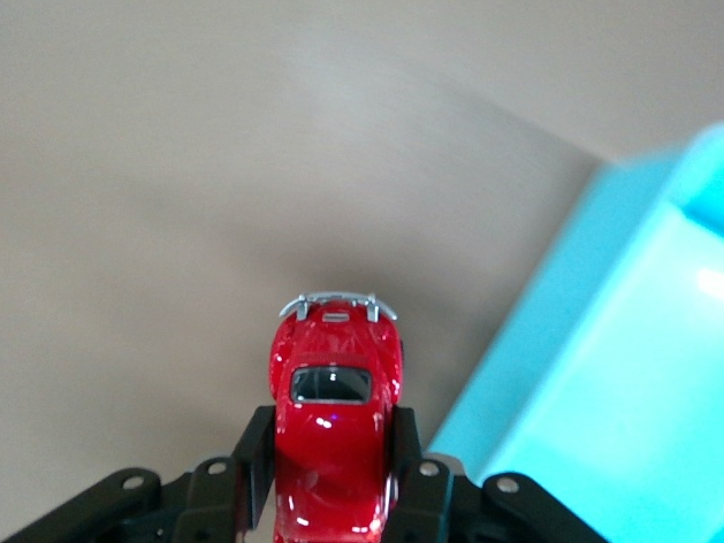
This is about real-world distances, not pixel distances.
measured distance point (x=480, y=162) to point (x=176, y=117): 19.9cm
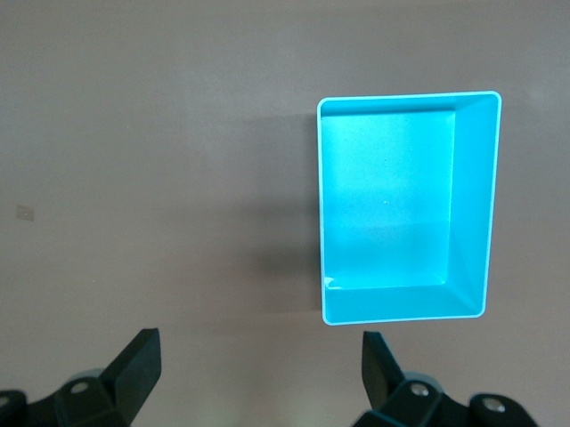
measured distance point (x=164, y=302) to point (x=476, y=32): 66.7cm
